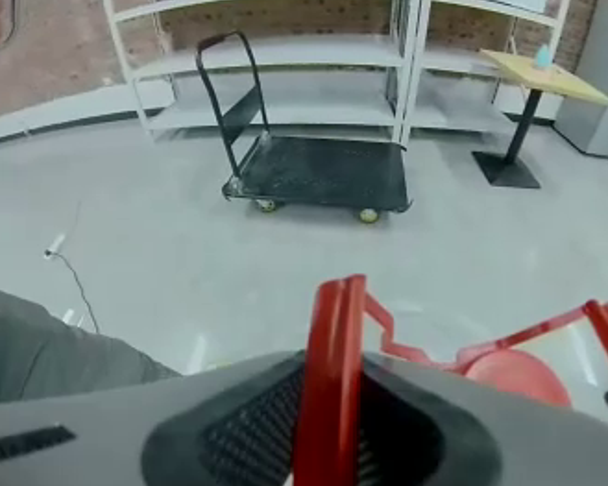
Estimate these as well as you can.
**Question:** depth of the spot at pixel x=307, y=98 relative to the spot at pixel x=143, y=194, how much more
Write numbers in words.
**Answer:** Forty-one centimetres

**Question:** What's the straight distance from the spot at pixel x=307, y=98 over to the spot at pixel x=583, y=157? Write numbers in words.
**Answer:** Two hundred sixty-six centimetres

**Question:** Identify whichever of the spot at pixel x=158, y=218 and the spot at pixel x=194, y=6 lies farther from the camera.
**Answer:** The spot at pixel x=194, y=6

**Question:** The spot at pixel x=272, y=10 — depth? Write numbers in words.
**Answer:** One hundred eighty-eight centimetres

**Question:** How far does the camera sit from the spot at pixel x=551, y=24? Write numbers in words.
**Answer:** One hundred thirteen centimetres

